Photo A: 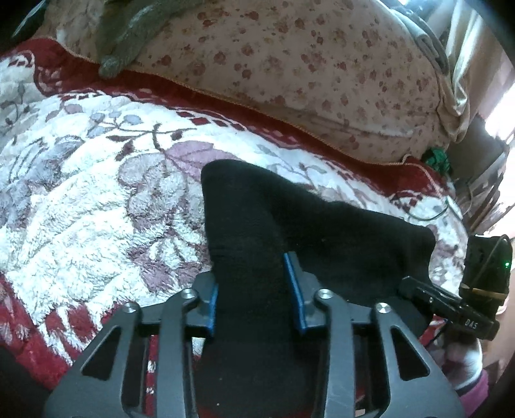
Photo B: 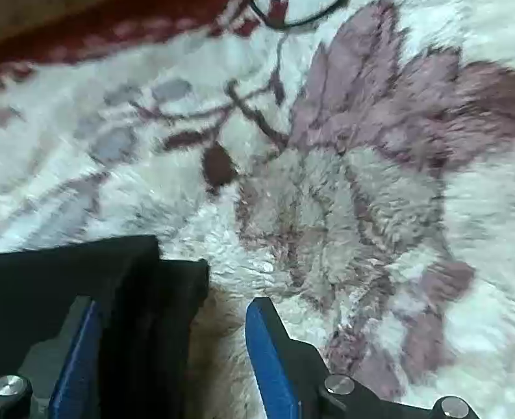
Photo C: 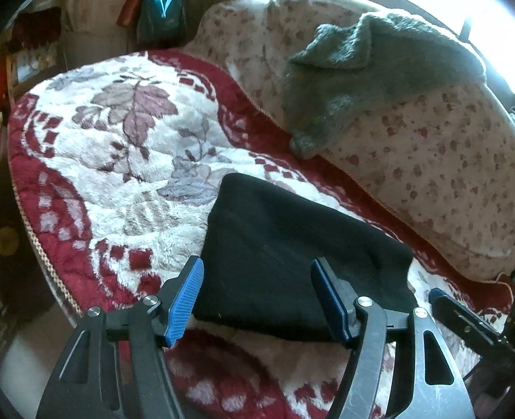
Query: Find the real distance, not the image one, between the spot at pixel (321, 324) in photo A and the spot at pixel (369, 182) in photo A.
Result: 473mm
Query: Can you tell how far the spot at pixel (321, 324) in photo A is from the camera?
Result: 66mm
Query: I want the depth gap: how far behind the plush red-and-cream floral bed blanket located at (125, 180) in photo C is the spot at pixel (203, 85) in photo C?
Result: 118mm
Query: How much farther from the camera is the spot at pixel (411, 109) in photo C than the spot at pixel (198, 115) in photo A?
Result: 88mm
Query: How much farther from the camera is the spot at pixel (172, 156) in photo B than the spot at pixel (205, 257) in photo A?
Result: 57mm
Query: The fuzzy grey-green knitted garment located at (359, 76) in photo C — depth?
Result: 358mm
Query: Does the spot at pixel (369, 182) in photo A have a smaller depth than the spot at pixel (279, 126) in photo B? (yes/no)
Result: no
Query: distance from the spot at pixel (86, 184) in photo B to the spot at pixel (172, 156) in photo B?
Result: 47mm
